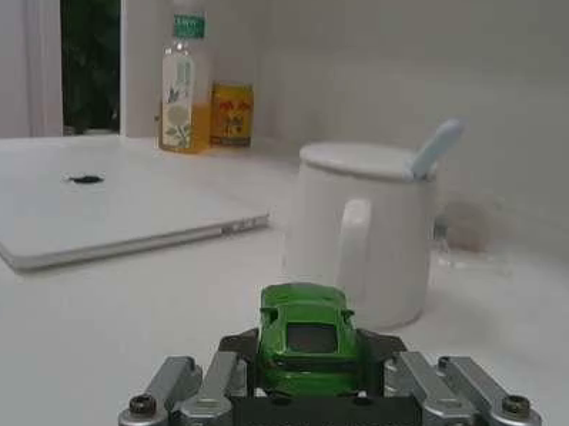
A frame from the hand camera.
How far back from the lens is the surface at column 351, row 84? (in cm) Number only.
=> 78
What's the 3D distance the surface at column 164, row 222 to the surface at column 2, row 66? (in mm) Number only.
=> 1847
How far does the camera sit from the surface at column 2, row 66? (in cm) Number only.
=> 196
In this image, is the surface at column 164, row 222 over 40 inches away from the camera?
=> No
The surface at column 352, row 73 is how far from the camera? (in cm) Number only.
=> 78
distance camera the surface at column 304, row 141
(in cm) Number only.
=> 87
